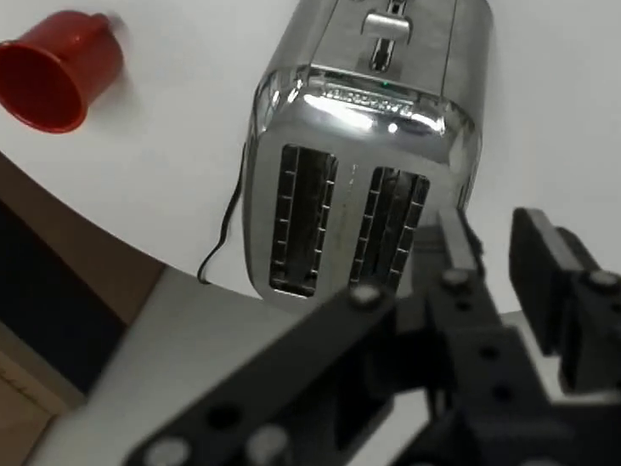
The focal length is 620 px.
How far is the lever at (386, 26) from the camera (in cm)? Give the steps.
Physical size ≈ 3.0 cm
Opposite edges: (362, 22), (409, 30)
Size in pixels = √((409 − 362)² + (30 − 22)²) = 48 px
Depth = focal length × physical size / size in pixels = 620 × 3.0 / 48 = 38.8 cm
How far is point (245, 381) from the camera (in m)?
0.096
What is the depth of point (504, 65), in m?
0.523
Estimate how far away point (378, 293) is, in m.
0.121
